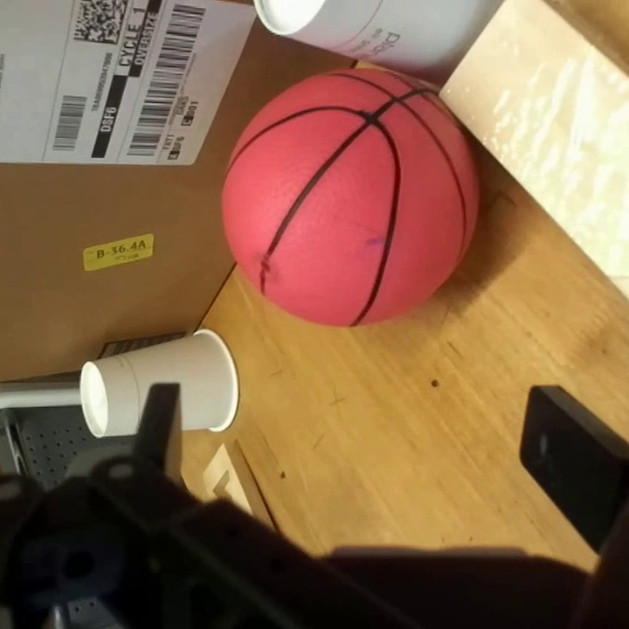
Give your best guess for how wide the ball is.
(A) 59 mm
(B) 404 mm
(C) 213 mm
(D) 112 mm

D

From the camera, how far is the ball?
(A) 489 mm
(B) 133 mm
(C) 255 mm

C

